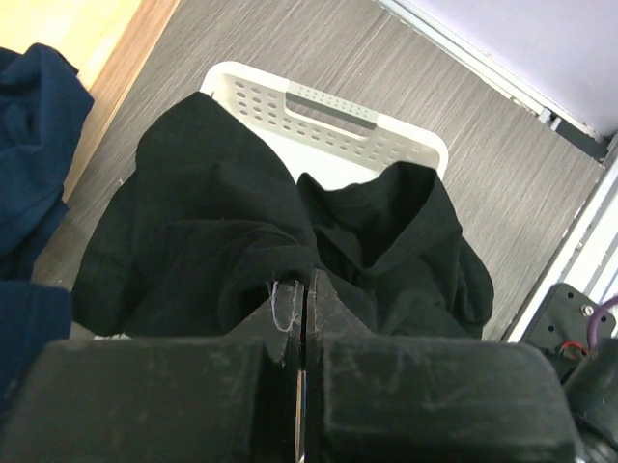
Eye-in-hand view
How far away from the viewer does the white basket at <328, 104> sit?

0.310 m

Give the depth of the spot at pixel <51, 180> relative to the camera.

0.276 m

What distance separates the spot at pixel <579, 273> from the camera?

0.391 m

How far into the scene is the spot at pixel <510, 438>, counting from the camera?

0.029 m

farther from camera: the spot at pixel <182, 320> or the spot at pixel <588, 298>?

the spot at pixel <588, 298>

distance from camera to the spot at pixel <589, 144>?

0.430 m

